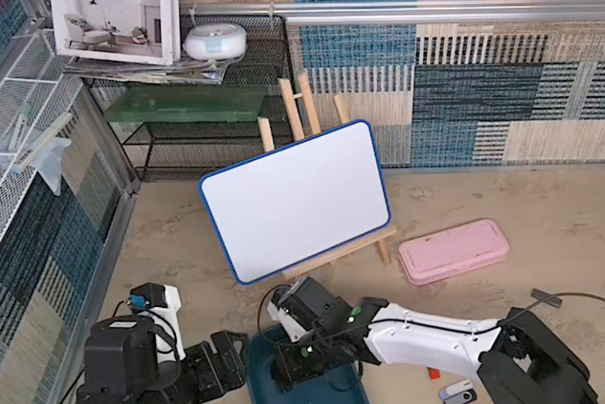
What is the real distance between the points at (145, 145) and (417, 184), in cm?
58.6
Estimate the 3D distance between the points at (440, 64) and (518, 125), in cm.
24.0
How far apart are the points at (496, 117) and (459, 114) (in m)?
0.080
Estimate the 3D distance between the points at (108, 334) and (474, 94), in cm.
84.5
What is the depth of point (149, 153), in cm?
116.4
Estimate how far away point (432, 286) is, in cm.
104.3
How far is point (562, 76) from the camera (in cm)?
110.2
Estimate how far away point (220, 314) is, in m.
1.017
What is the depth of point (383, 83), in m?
1.107
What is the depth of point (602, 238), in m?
1.118
